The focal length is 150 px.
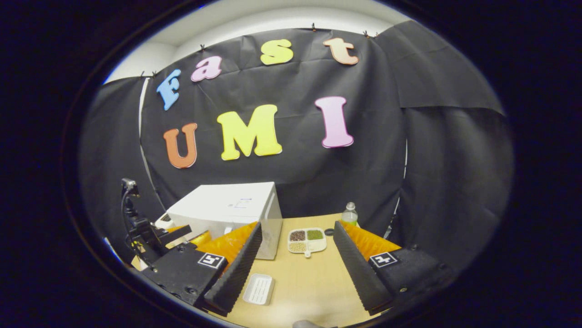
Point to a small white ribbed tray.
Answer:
(259, 289)

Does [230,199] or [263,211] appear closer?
[263,211]

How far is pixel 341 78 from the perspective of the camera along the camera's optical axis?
2.096ft

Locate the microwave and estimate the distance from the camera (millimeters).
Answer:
[232, 212], 432 millimeters

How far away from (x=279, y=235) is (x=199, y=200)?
41.0 cm

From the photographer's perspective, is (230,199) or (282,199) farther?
(282,199)

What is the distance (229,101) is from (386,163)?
101.2cm

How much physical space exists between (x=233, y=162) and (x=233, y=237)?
0.761 meters

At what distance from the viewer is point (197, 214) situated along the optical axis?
0.417m

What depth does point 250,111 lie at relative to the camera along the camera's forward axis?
73.2 cm

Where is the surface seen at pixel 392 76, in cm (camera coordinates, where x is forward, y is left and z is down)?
(56.3, -62.2, -64.3)

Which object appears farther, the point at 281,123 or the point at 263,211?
the point at 281,123

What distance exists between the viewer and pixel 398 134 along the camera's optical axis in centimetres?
68.1

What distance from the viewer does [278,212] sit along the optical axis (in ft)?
2.129

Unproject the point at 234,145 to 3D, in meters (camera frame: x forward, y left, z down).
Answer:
(0.780, 0.333, -0.147)

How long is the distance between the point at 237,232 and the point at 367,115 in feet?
2.742

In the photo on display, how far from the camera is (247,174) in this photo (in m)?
0.819

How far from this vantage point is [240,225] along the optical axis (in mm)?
378

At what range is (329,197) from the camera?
2.761 ft
